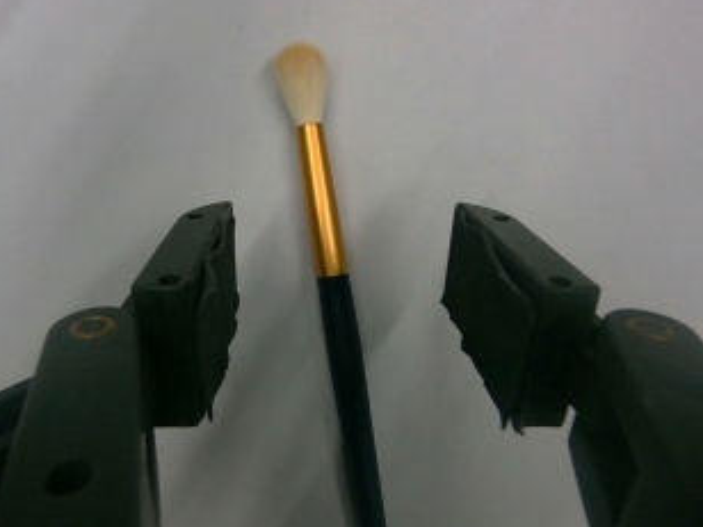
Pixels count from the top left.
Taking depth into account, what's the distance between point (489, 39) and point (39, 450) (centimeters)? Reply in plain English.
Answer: A string stretched from point (489, 39) to point (39, 450) would measure 13.0 cm.
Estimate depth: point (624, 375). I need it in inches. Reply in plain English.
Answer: From where the picture was taken, point (624, 375) is about 2.6 in away.
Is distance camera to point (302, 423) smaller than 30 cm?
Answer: Yes
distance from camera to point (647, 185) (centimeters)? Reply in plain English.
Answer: The estimated depth of point (647, 185) from the camera is 13.9 cm.
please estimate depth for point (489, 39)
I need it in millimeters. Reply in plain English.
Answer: Point (489, 39) sits 130 mm from the camera.
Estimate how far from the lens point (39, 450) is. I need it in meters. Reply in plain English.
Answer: Measured from the camera, point (39, 450) is 0.049 m away.
